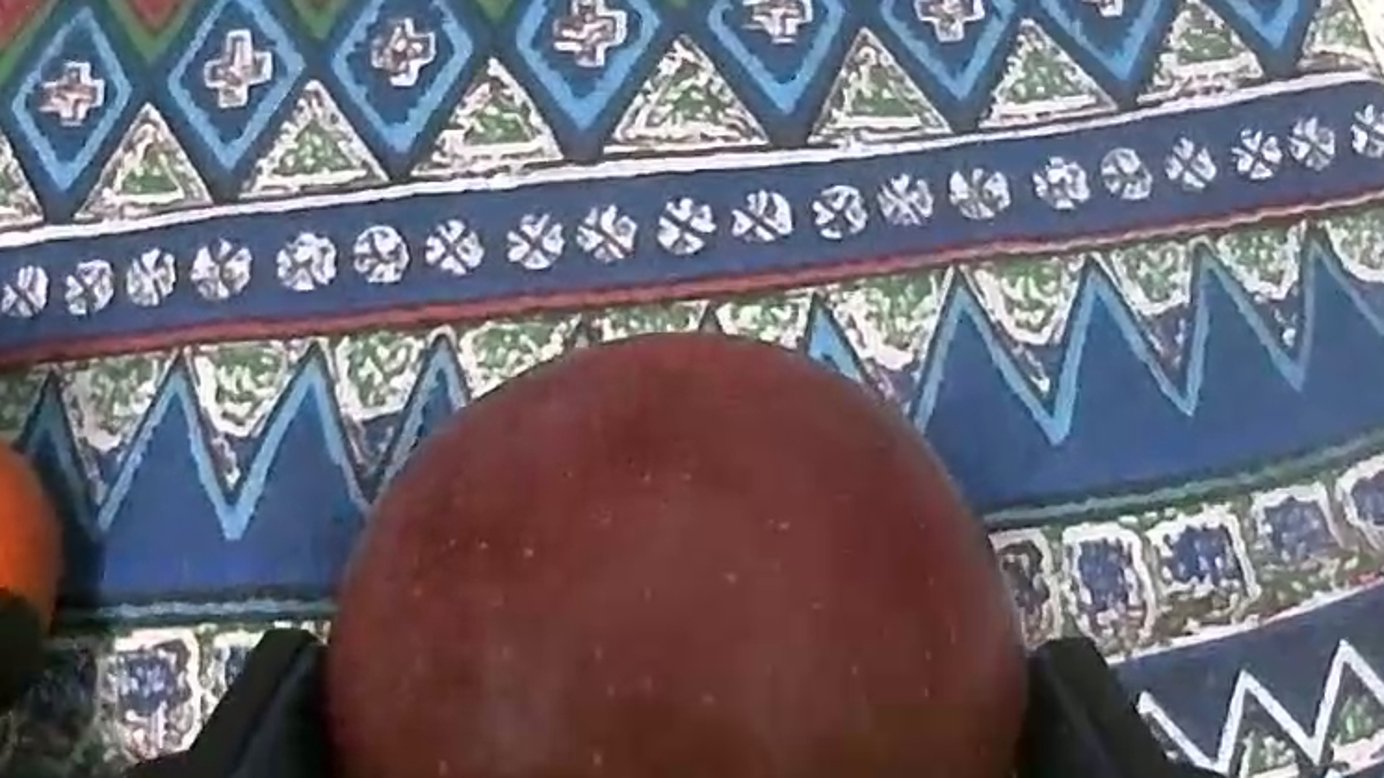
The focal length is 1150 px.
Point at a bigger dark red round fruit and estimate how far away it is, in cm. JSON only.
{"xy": [678, 647], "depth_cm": 9.2}
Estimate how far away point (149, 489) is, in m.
0.188
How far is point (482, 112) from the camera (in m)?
0.213
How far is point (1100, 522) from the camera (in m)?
0.185
